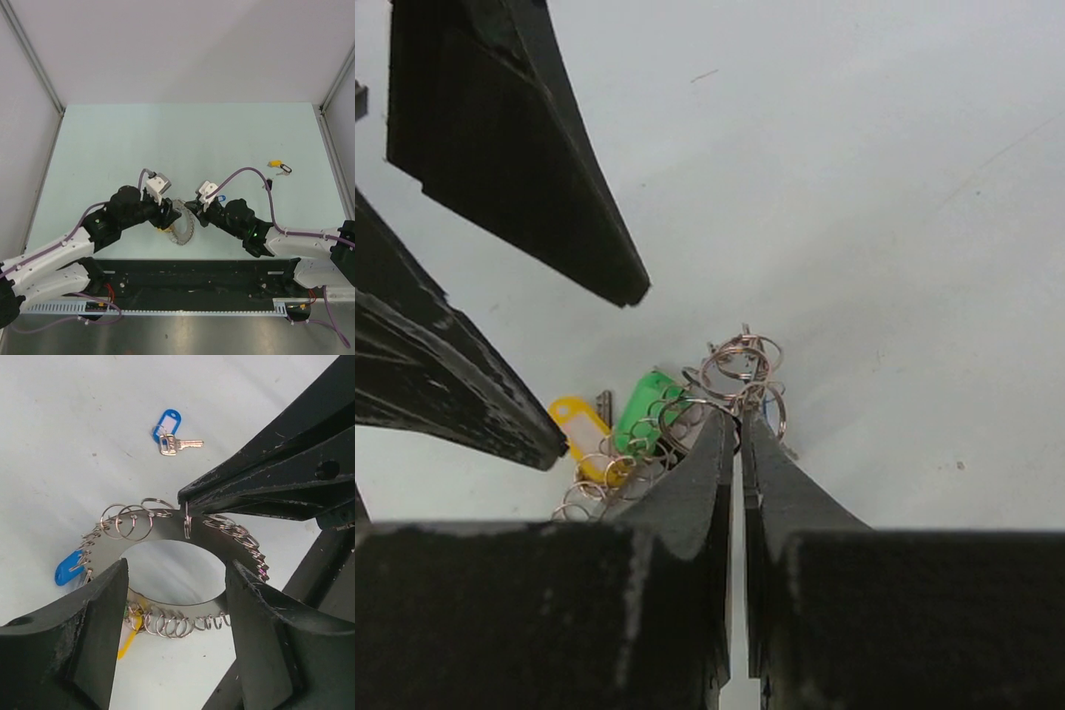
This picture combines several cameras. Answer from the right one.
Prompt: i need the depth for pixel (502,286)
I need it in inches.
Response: 13.5 inches.

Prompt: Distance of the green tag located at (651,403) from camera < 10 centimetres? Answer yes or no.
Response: No.

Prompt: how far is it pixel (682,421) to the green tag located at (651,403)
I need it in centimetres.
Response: 1.9 centimetres.

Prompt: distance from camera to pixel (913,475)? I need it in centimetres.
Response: 28.1 centimetres.

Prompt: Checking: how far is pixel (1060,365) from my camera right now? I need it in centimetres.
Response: 31.1 centimetres.

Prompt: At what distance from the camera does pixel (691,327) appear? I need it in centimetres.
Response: 32.7 centimetres.

